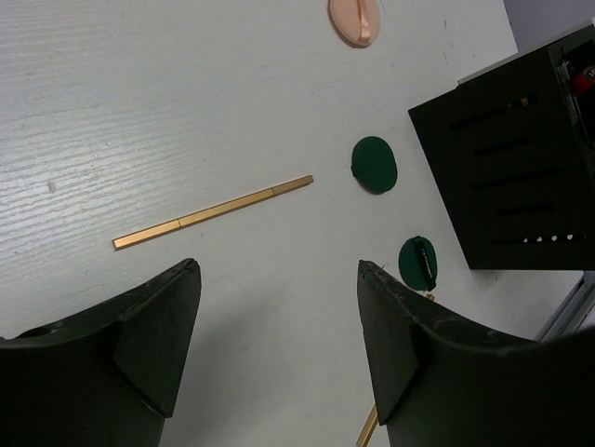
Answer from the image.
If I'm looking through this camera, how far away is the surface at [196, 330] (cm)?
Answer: Depth: 24 centimetres.
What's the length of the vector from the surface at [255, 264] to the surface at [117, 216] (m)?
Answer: Roughly 0.10 metres in a straight line.
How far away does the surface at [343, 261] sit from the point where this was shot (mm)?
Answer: 308 millimetres or so.
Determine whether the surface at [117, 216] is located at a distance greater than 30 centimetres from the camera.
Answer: no
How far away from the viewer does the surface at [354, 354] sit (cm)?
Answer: That's 30 centimetres.
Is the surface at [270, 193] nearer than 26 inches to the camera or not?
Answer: yes
